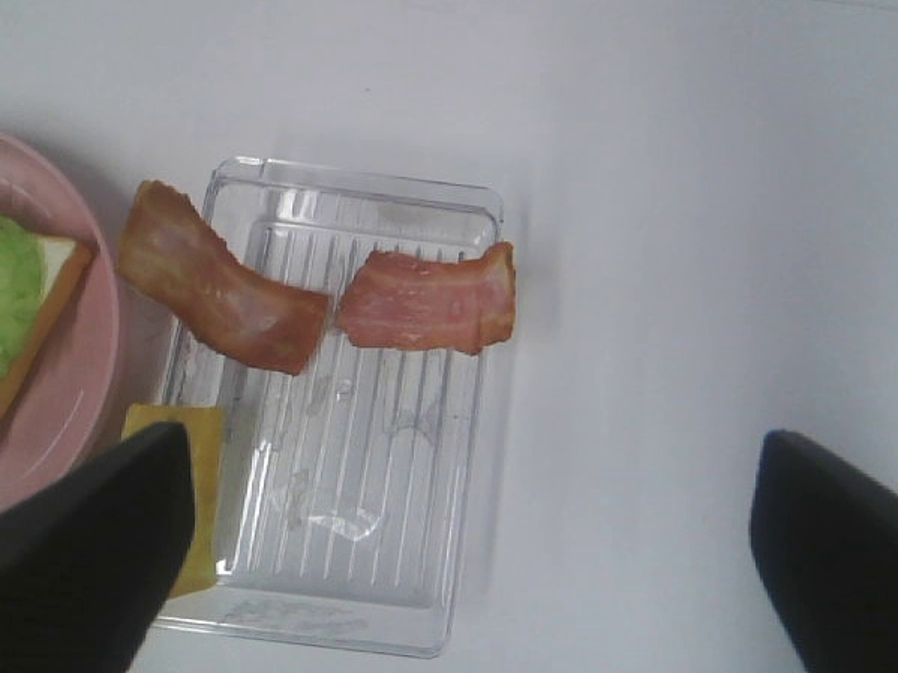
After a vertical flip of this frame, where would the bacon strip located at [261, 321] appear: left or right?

Left.

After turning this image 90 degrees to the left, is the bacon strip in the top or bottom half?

Bottom.

